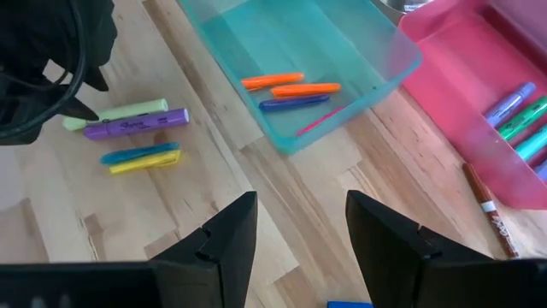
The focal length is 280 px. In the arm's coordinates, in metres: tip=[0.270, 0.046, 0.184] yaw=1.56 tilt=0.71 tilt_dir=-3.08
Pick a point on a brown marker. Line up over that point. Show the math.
Brown marker: at (487, 210)
Going straight down, the gripper lands at: (298, 234)
Gap right in the image ≈ 0.206 m
Gap up in the image ≈ 0.026 m
Image right, in the arm's axes = (cos(yaw), sin(yaw)) = (cos(1.56), sin(1.56)) = (0.011, 1.000)
Image up, in the arm's axes = (-sin(yaw), cos(yaw)) = (-1.000, 0.011)
Move = gap right * image right + gap up * image up = 0.206 * (0.011, 1.000) + 0.026 * (-1.000, 0.011) = (-0.024, 0.206) m
Goal = tip + move = (0.270, 0.046) + (-0.024, 0.206) = (0.246, 0.252) m
Length of the move = sqrt((-0.024)^2 + 0.206^2) = 0.207 m
Lined up already (within 0.02 m)? 0.207 >= 0.02, so no
